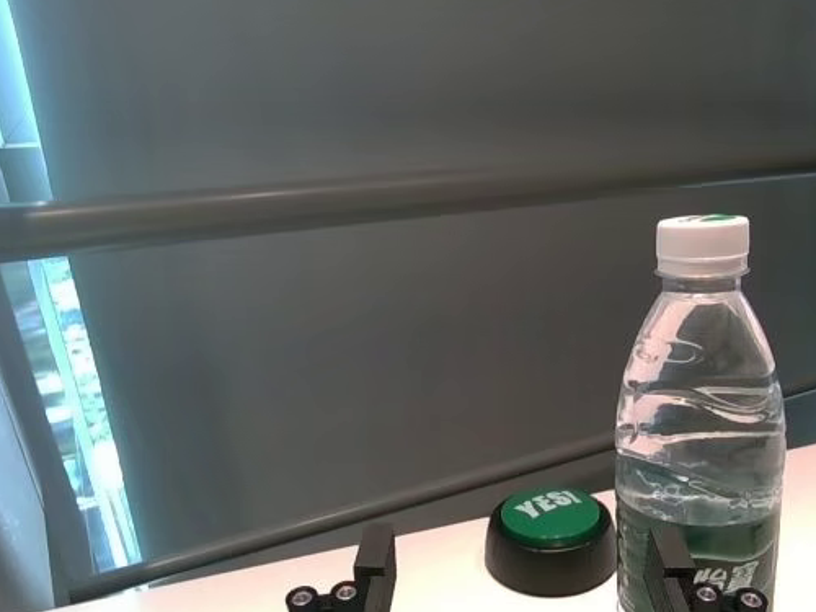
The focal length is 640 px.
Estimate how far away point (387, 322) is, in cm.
92.3
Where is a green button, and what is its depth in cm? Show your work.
Position in the image: (542, 518)
Edges: (501, 518), (598, 518)
Span in the image = 598 - 501 = 97 px
Physical span ~ 6.0 cm
Distance = focal length * physical span / span in the image = 640 * 6.0 / 97 = 39.6 cm
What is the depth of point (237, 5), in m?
0.745
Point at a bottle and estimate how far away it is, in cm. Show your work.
Position in the image: (700, 426)
Edges: (616, 447), (784, 447)
Span in the image = 784 - 616 = 168 px
Physical span ~ 5.9 cm
Distance = focal length * physical span / span in the image = 640 * 5.9 / 168 = 22.5 cm
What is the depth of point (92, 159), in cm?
72.9
